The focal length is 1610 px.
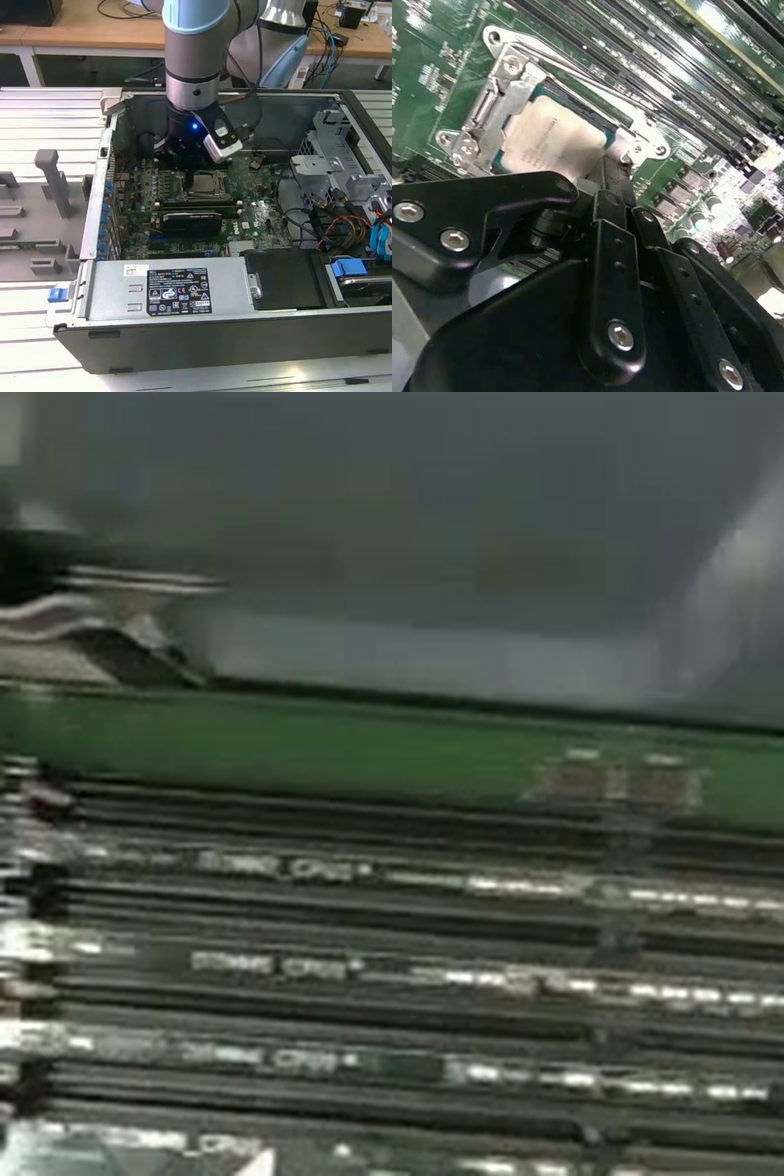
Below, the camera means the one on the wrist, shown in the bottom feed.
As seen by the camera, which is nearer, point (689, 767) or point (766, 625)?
point (766, 625)

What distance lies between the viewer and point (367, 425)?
0.354 ft

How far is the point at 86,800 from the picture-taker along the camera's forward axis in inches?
6.78

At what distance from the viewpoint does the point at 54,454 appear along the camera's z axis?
0.119 metres

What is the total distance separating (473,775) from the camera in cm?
17.5

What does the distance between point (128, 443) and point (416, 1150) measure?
0.087 metres

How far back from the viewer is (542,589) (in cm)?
14.7

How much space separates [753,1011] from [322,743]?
0.055 meters

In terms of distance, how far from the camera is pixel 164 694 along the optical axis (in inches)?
6.95

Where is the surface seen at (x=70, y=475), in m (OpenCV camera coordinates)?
(-0.024, -0.022, 0.123)

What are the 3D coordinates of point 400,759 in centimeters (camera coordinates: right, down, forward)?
(0.1, -0.2, 17.5)

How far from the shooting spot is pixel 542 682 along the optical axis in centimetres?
17.5

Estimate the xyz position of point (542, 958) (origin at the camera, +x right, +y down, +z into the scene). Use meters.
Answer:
(0.016, 0.019, 0.173)

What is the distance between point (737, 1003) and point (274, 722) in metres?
0.058

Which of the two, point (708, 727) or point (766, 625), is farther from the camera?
point (708, 727)

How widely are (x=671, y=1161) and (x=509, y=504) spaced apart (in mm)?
81

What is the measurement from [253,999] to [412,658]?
40mm

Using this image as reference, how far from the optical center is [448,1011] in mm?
172

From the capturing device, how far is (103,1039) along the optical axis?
171mm

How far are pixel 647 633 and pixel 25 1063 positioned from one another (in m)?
0.078
